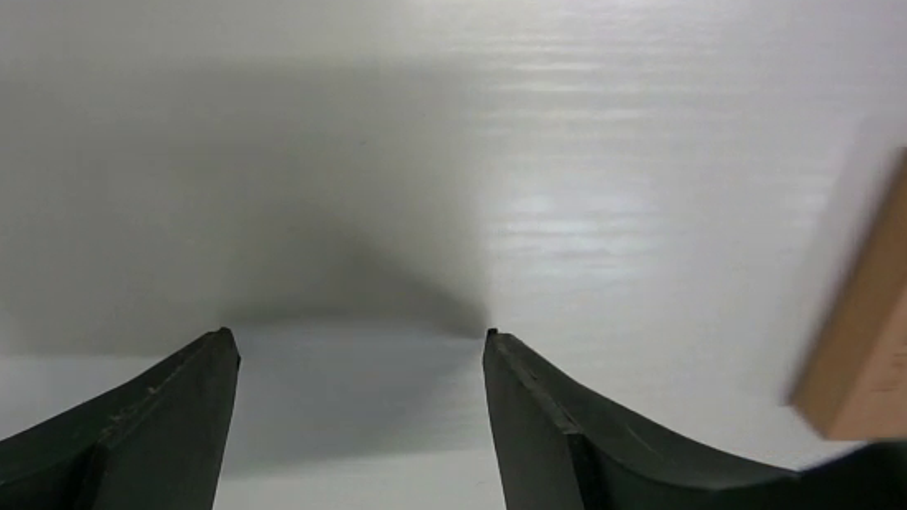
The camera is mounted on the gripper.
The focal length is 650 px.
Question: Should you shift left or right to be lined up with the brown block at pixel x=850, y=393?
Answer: Right

